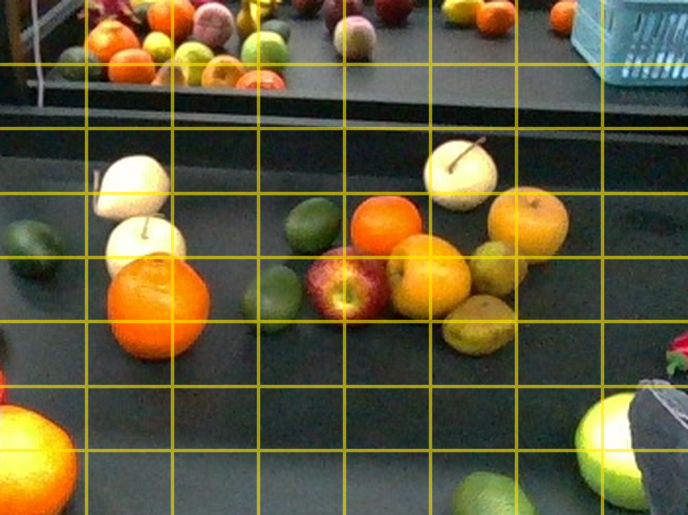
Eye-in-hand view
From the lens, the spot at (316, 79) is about 1.449 metres away.
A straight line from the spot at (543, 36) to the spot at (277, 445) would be 1.316 metres long.
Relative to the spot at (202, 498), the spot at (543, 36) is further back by 1.109 metres.
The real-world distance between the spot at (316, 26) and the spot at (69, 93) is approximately 0.729 metres.
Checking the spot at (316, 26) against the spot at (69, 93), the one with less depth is the spot at (69, 93).
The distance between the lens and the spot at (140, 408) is 0.666 metres.
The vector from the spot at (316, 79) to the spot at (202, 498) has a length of 1.003 metres.
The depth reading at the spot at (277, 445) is 0.642 metres.
